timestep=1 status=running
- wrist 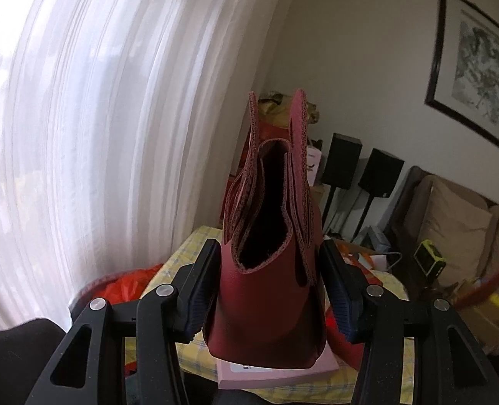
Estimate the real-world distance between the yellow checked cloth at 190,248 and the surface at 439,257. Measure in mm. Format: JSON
{"answer_mm": 818}
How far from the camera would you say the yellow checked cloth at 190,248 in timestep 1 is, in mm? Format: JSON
{"answer_mm": 572}
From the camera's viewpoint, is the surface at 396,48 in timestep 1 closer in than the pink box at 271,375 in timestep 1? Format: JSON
{"answer": false}
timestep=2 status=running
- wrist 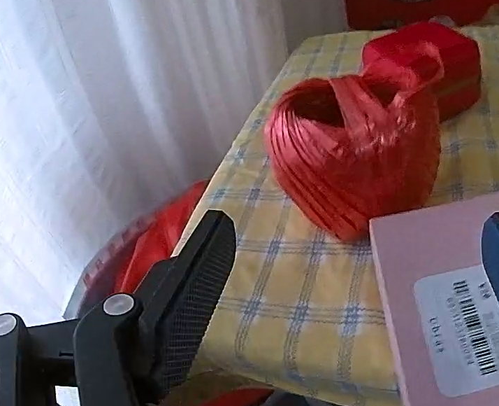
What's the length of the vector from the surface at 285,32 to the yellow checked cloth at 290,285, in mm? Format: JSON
{"answer_mm": 411}
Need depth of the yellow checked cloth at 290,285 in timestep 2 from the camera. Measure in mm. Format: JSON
{"answer_mm": 251}
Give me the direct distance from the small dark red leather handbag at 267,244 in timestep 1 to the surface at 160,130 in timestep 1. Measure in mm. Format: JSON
{"answer_mm": 483}
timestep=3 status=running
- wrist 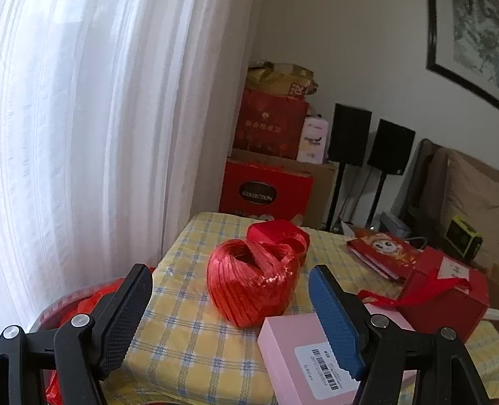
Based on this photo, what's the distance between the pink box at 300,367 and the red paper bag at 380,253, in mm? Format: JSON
{"answer_mm": 339}
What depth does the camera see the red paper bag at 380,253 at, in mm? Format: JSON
{"answer_mm": 449}
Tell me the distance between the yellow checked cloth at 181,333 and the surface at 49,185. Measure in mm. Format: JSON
{"answer_mm": 331}
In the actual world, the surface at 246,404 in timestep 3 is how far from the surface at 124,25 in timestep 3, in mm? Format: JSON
{"answer_mm": 563}
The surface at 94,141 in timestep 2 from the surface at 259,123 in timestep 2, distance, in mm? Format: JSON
{"answer_mm": 249}
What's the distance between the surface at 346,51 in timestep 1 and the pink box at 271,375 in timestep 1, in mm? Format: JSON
{"answer_mm": 1366}
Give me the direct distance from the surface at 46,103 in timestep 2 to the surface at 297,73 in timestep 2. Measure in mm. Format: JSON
{"answer_mm": 289}
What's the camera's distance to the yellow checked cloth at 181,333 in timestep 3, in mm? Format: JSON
{"answer_mm": 246}
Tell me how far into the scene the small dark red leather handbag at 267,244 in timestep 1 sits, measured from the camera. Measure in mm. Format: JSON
{"answer_mm": 101}
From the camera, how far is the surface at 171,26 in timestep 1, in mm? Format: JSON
{"answer_mm": 377}
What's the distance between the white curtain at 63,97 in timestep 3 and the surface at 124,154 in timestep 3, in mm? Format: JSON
{"answer_mm": 175}
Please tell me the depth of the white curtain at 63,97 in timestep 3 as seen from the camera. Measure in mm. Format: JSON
{"answer_mm": 317}
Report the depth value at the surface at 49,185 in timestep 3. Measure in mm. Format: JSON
{"answer_mm": 349}
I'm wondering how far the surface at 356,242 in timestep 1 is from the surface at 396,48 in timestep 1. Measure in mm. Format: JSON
{"answer_mm": 1159}
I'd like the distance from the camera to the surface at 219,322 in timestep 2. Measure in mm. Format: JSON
{"answer_mm": 248}
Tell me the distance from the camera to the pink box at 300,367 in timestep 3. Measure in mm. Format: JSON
{"answer_mm": 182}
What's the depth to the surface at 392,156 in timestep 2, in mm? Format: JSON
{"answer_mm": 209}
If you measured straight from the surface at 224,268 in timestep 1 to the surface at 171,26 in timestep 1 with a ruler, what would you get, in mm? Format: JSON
{"answer_mm": 504}
